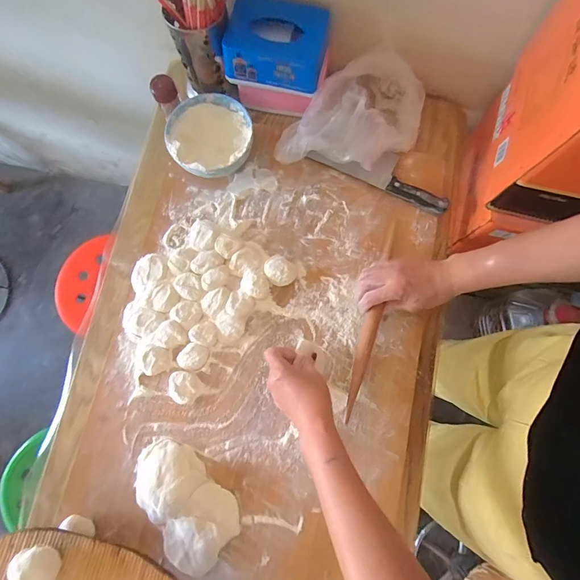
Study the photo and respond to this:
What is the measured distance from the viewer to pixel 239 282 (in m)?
0.625

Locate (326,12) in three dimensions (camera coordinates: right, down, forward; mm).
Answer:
(60, -461, 607)

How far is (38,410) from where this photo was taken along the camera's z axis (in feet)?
4.192

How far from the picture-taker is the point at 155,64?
81.1 cm

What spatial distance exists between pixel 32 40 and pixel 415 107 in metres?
0.844

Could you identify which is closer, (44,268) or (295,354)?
(295,354)

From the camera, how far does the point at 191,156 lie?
64.7cm

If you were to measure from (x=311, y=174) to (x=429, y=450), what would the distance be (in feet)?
1.834

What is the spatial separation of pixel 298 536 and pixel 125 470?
28.4 cm

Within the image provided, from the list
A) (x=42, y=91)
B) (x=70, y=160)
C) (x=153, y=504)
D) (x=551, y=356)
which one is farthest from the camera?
(x=70, y=160)

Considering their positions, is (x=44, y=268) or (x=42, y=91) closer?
(x=42, y=91)

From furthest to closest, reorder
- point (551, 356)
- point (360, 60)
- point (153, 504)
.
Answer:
point (360, 60), point (153, 504), point (551, 356)

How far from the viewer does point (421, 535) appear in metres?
1.061

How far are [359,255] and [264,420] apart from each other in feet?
1.037

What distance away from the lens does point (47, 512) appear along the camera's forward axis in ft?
1.780

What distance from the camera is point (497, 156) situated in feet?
1.819

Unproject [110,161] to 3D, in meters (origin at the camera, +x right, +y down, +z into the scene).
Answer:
(-0.629, -0.452, 1.279)

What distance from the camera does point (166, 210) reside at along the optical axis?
25.91 inches

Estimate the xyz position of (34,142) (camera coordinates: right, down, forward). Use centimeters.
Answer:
(-85.2, -49.3, 121.8)

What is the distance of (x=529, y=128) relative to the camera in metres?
0.486

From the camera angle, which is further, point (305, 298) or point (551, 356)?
point (305, 298)

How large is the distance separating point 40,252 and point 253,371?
1.340 meters

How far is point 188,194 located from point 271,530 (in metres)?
0.567
